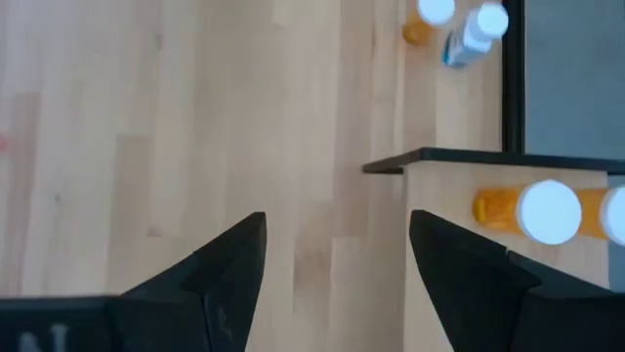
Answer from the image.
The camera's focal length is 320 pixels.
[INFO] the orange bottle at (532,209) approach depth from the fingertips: 10 cm.
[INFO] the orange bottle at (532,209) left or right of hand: Right.
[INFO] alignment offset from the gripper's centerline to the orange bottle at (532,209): Right: 14 cm / down: 4 cm.
